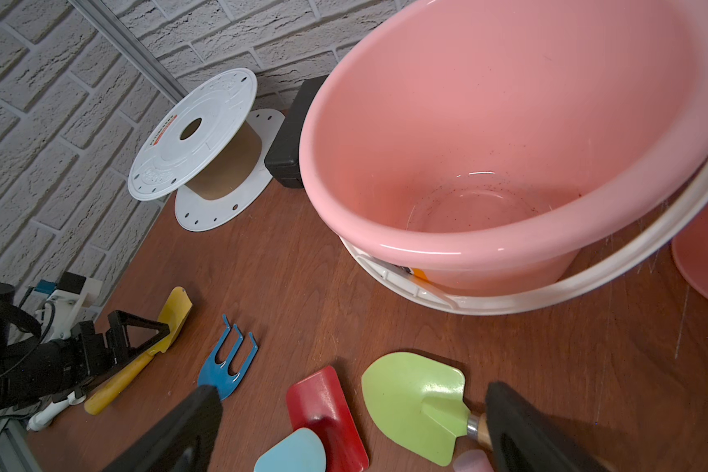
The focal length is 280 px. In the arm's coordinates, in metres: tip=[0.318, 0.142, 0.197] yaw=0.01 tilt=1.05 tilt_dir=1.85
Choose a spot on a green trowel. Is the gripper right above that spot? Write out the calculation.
Green trowel: at (412, 388)
Spot straight below the gripper: (446, 412)
Gap right in the image ≈ -0.030 m
Gap up in the image ≈ 0.018 m
Image right, in the arm's axes = (cos(yaw), sin(yaw)) = (cos(0.01), sin(0.01)) = (1.000, 0.010)
Image up, in the arm's axes = (-sin(yaw), cos(yaw)) = (-0.010, 1.000)
Move = gap right × image right + gap up × image up = -0.030 × (1.000, 0.010) + 0.018 × (-0.010, 1.000) = (-0.030, 0.018) m
Goal = tip + move = (0.318, 0.142) + (-0.030, 0.018) = (0.288, 0.160) m
Distance to move = √((-0.030)² + 0.018²) = 0.035 m
Lined up (within 0.02 m)? 0.035 ≥ 0.02, so no
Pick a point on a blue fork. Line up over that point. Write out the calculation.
Blue fork: at (214, 374)
Spot straight below the gripper: (446, 412)
Gap right in the image ≈ -0.300 m
Gap up in the image ≈ 0.042 m
Image right, in the arm's axes = (cos(yaw), sin(yaw)) = (cos(0.01), sin(0.01)) = (1.000, 0.010)
Image up, in the arm's axes = (-sin(yaw), cos(yaw)) = (-0.010, 1.000)
Move = gap right × image right + gap up × image up = -0.300 × (1.000, 0.010) + 0.042 × (-0.010, 1.000) = (-0.300, 0.039) m
Goal = tip + move = (0.318, 0.142) + (-0.300, 0.039) = (0.018, 0.181) m
Distance to move = √((-0.300)² + 0.039²) = 0.303 m
Lined up already (within 0.02 m)? 0.303 ≥ 0.02, so no
